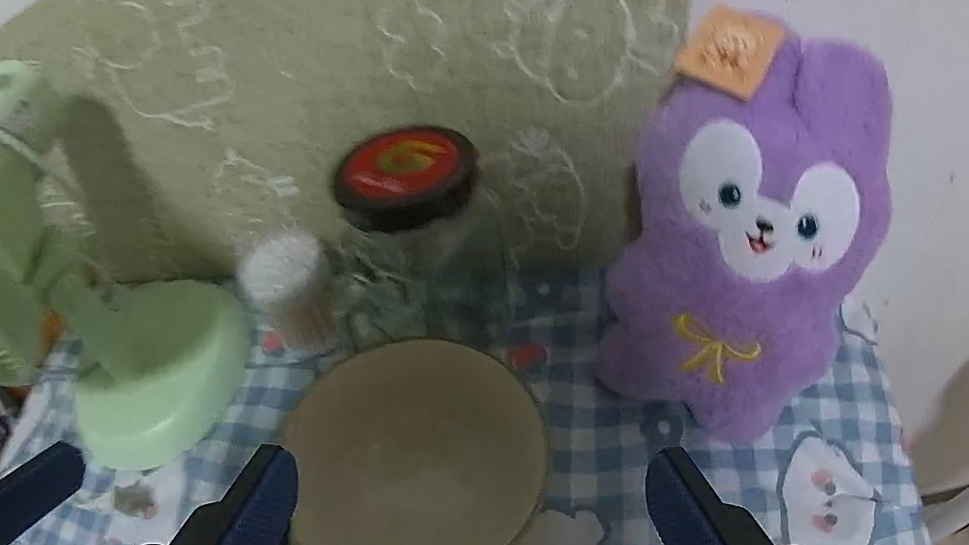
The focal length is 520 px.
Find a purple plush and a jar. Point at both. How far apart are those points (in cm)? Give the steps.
Purple plush: pixel (765, 200), depth ≈ 19.5 cm
Jar: pixel (421, 245), depth ≈ 23.2 cm
Offset in the image plane ≈ 15.2 cm
Depth offset = 23.2 - 19.5 = 3.7 cm
Total distance = sqrt(offset in the image plane^2 + depth offset^2) = sqrt(15.2^2 + 3.7^2) = 15.6 cm
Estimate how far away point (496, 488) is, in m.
0.222
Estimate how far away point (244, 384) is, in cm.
33.4
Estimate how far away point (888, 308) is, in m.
0.341
